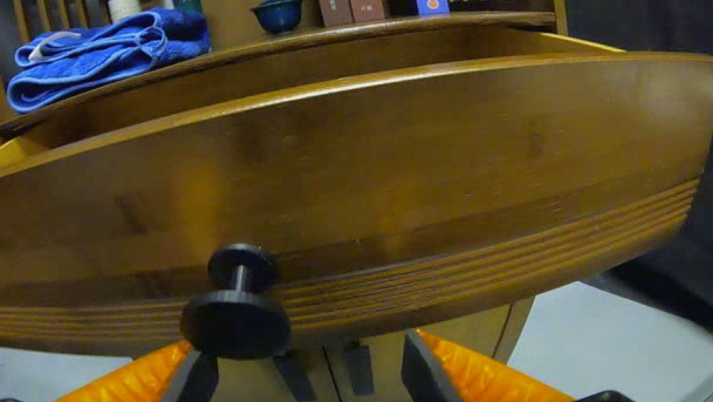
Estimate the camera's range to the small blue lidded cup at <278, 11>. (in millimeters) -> 430
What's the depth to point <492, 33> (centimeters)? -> 27
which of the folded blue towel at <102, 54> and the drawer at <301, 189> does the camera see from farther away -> folded blue towel
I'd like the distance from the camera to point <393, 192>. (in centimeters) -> 12
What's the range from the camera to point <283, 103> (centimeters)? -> 10
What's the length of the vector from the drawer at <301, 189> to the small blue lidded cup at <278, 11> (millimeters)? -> 426
